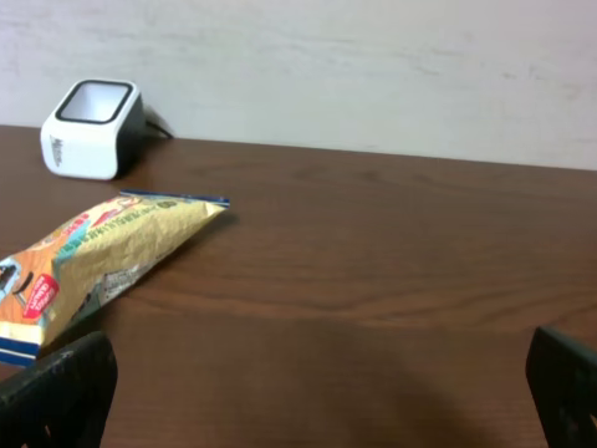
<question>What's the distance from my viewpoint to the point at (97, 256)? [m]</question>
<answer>0.288</answer>
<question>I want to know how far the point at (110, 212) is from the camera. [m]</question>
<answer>0.324</answer>
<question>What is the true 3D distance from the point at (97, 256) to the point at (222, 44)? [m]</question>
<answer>0.348</answer>
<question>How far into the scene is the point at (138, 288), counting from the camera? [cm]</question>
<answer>33.5</answer>
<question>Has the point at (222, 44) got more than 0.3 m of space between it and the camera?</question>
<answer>yes</answer>
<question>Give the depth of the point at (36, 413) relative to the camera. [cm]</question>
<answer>6.9</answer>
